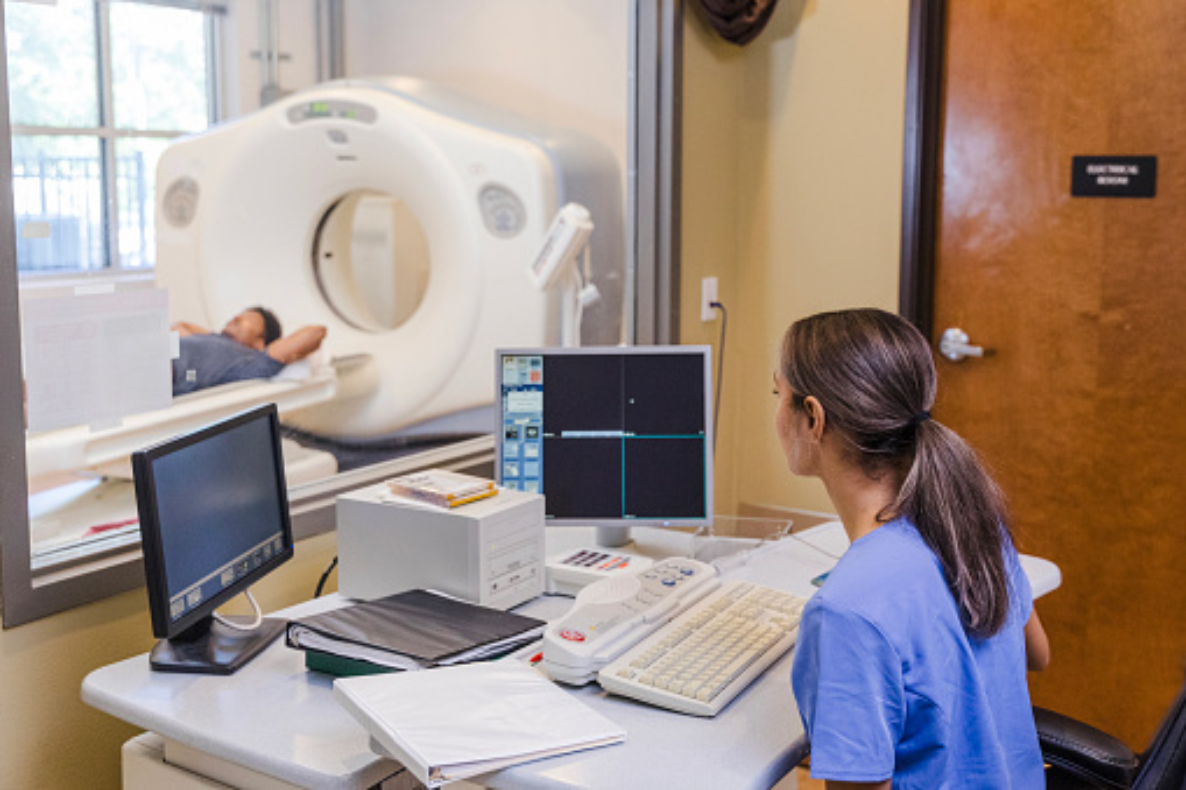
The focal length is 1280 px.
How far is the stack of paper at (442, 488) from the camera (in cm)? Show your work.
Edges: (394, 479), (489, 498)
Physical span: about 14.6 cm
Apparent span = sqrt((489 - 394)^2 + (498 - 479)^2) = 97 px
Distance from the camera = focal length * physical span / apparent span = 1280 * 14.6 / 97 = 192.7 cm
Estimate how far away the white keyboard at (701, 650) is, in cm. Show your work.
Edges: (643, 702), (798, 596)
Physical span: about 24.6 cm
Apparent span = sqrt((798 - 643)^2 + (702 - 596)^2) = 188 px
Distance from the camera = focal length * physical span / apparent span = 1280 * 24.6 / 188 = 167.5 cm
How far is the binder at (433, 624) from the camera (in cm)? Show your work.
Edges: (287, 642), (546, 624)
Physical span: about 34.3 cm
Apparent span = sqrt((546 - 287)^2 + (642 - 624)^2) = 260 px
Distance from the camera = focal length * physical span / apparent span = 1280 * 34.3 / 260 = 168.9 cm
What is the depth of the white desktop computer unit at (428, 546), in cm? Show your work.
Edges: (336, 541), (545, 550)
Physical span: about 31.3 cm
Apparent span = sqrt((545 - 336)^2 + (550 - 541)^2) = 209 px
Distance from the camera = focal length * physical span / apparent span = 1280 * 31.3 / 209 = 191.7 cm
